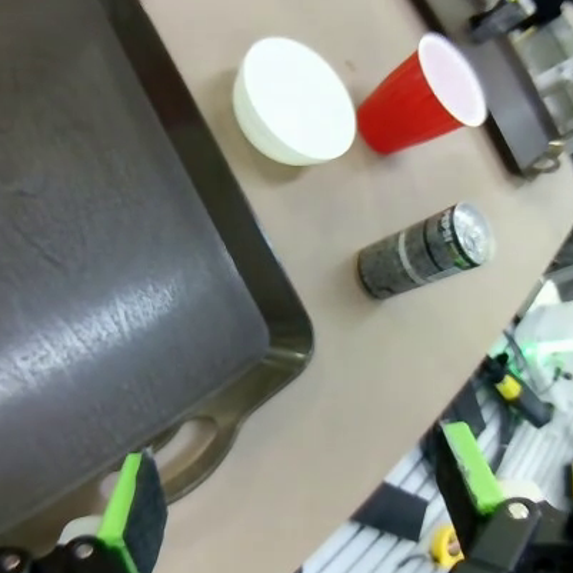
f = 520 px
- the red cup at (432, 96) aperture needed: 7.7 cm
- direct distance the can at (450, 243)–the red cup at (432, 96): 14.7 cm
